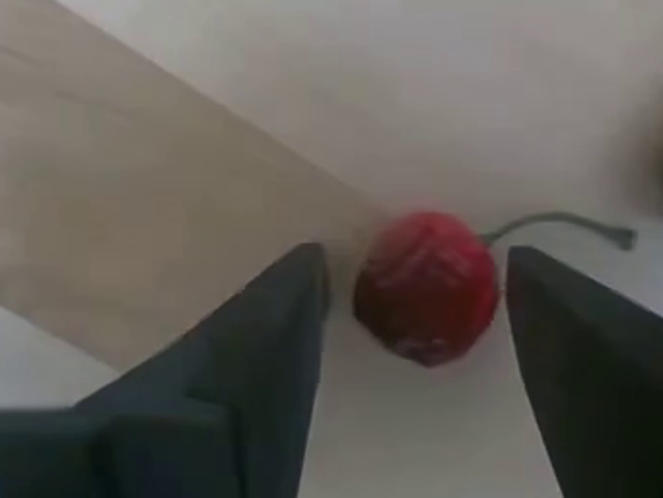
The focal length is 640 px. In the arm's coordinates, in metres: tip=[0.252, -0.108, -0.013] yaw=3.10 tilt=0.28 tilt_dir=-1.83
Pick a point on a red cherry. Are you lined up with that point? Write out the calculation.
Red cherry: pixel (426, 286)
Spot straight below the gripper: (430, 280)
Error right in the picture ≈ -0.002 m
Error up in the picture ≈ 0.001 m
Picture right, in the arm's axes = (cos(yaw), sin(yaw)) = (cos(3.10), sin(3.10)) = (-0.999, 0.042)
Picture up, in the arm's axes = (-sin(yaw), cos(yaw)) = (-0.042, -0.999)
Move = error right * picture right + error up * picture up = -0.002 * (-0.999, 0.042) + 0.001 * (-0.042, -0.999) = (0.002, -0.001) m
Goal = tip + move = (0.252, -0.108) + (0.002, -0.001) = (0.254, -0.109) m
Length of the move = sqrt(0.002^2 + (-0.001)^2) = 0.002 m
Lined up (within 0.02 m)? 0.002 < 0.02, so yes
